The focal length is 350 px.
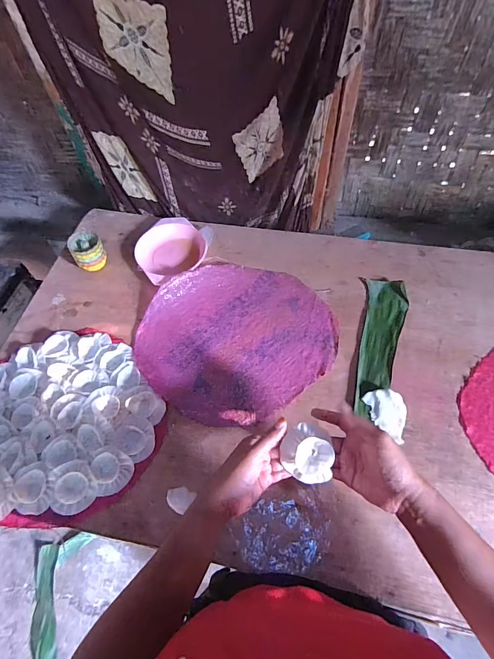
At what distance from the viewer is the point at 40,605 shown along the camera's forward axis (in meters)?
1.183

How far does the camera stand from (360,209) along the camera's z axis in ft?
3.034

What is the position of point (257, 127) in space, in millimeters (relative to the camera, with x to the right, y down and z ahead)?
(18, -357, 647)

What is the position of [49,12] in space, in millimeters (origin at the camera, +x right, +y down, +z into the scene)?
(-304, -484, 554)

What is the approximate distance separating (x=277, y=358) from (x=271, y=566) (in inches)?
12.42

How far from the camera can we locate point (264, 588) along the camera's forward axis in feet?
1.251

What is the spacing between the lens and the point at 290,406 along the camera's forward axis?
0.575m

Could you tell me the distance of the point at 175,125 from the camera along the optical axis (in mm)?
674

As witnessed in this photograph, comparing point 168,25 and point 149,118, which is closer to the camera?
point 168,25

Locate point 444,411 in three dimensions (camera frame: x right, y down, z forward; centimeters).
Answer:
(31.3, 13.3, 56.6)

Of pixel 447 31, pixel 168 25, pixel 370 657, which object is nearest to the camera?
pixel 370 657

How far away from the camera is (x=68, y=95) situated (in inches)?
25.66

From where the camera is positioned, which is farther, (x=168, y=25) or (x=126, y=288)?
(x=126, y=288)

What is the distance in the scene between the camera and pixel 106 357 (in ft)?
2.048

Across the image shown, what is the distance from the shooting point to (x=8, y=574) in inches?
49.29

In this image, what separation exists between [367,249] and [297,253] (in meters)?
0.147

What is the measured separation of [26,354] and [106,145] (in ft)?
1.448

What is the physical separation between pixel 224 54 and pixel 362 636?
758 millimetres

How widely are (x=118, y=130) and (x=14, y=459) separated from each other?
0.620 m

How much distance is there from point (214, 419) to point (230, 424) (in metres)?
0.028

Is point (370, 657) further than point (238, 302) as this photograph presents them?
No

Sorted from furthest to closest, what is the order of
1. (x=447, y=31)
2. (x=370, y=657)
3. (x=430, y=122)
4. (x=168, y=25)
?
(x=430, y=122) → (x=447, y=31) → (x=168, y=25) → (x=370, y=657)

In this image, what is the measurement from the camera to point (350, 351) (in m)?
0.635
